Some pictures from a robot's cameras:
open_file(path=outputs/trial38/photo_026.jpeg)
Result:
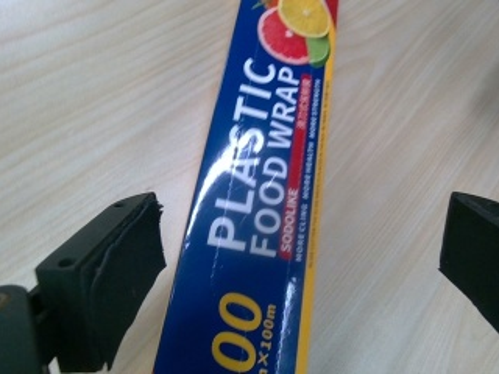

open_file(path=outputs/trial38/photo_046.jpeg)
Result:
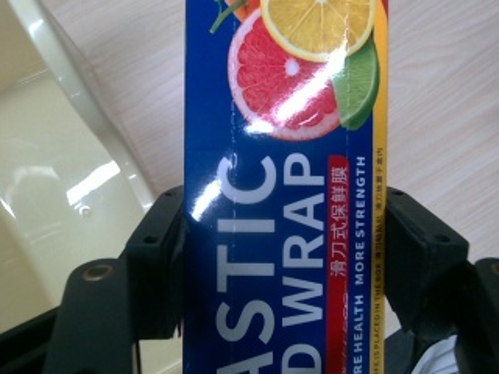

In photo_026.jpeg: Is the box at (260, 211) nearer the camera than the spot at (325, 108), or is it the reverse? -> the box at (260, 211)
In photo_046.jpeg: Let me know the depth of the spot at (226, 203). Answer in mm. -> 86mm
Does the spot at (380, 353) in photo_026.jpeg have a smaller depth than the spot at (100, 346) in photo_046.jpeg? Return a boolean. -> false
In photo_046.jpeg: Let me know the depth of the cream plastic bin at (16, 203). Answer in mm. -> 325mm
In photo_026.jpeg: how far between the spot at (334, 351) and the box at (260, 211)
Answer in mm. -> 83mm
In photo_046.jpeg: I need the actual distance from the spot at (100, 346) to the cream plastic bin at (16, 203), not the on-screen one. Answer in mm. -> 344mm
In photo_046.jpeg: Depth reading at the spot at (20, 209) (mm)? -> 325mm
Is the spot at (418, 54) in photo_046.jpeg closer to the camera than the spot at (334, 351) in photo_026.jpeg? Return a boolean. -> false
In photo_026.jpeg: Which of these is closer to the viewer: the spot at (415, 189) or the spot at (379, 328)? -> the spot at (379, 328)
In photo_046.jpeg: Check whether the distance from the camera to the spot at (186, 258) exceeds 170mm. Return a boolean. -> false
